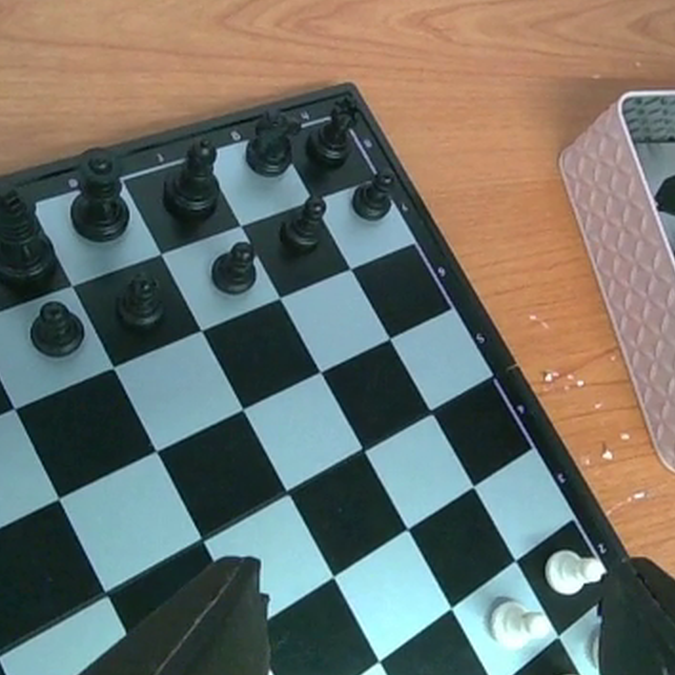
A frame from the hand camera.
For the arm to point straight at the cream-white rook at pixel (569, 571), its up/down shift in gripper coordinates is 12.1 centimeters down.
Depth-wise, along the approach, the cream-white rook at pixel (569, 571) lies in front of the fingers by 14.1 centimeters.
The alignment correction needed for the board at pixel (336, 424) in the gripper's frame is 3.5 centimeters to the left and 7.0 centimeters down.
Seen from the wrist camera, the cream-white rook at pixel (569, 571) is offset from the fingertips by 5.0 centimeters to the right.
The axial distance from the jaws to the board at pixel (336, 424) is 15.9 centimeters.
